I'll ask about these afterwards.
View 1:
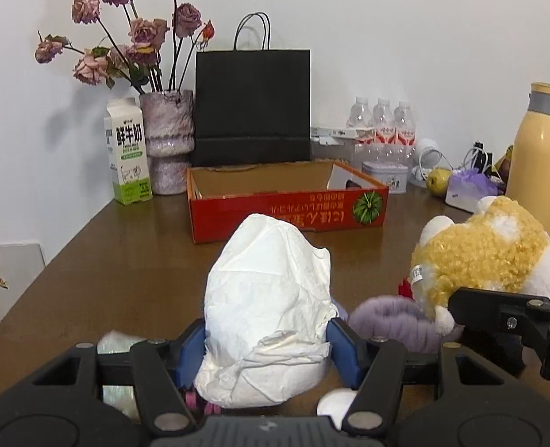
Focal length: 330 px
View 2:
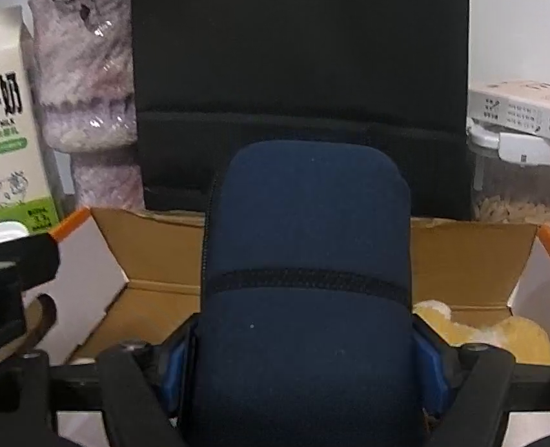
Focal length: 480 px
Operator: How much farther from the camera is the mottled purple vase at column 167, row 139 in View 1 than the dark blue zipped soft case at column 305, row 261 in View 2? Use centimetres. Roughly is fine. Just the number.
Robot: 55
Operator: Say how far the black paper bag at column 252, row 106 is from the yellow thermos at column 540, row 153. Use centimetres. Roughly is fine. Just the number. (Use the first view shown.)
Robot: 60
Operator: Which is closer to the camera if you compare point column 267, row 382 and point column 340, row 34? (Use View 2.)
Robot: point column 267, row 382
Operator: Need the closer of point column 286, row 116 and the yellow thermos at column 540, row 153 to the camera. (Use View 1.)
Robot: yellow thermos at column 540, row 153
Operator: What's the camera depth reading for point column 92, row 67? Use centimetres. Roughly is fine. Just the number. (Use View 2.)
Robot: 36
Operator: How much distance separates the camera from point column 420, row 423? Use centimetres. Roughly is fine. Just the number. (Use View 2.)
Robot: 11
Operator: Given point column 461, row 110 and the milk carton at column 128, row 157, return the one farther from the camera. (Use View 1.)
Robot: point column 461, row 110
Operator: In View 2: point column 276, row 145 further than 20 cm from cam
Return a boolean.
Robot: False
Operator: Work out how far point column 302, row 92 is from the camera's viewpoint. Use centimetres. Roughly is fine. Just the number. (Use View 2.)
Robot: 31
